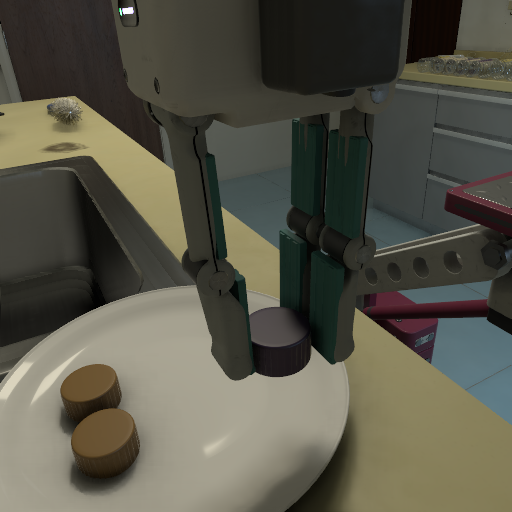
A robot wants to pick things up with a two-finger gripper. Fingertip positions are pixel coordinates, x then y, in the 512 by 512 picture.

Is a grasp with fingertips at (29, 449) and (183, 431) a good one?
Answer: Yes

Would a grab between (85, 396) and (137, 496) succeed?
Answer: No

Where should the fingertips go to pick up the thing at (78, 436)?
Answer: [[50, 467], [158, 429]]

